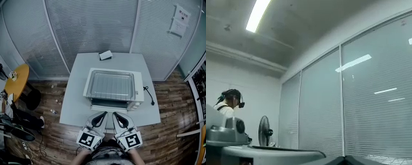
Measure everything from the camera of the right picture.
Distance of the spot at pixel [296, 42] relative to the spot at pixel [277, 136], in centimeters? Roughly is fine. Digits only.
259
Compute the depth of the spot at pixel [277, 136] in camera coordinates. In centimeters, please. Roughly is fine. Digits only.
276
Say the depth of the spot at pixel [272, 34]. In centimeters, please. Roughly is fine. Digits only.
309
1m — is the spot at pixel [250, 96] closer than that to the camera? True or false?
False.
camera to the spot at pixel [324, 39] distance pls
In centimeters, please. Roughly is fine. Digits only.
205
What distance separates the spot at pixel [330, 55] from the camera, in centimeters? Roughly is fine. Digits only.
176
